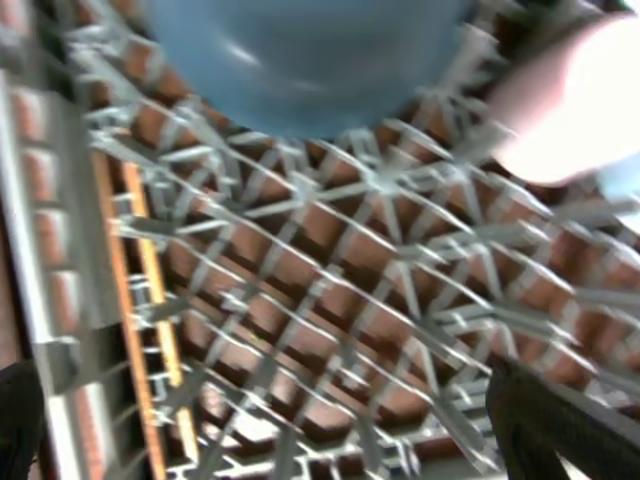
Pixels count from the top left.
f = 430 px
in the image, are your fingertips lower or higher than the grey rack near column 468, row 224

lower

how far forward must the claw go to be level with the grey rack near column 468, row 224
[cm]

20.5

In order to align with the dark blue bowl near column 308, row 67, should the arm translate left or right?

right

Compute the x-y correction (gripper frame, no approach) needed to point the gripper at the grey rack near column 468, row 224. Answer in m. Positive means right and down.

[0.138, 0.045]

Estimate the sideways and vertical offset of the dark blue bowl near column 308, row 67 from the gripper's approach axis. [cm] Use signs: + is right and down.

[2.0, -5.8]

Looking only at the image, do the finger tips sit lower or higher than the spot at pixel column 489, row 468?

higher

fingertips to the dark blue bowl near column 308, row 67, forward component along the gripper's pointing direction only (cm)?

17.2

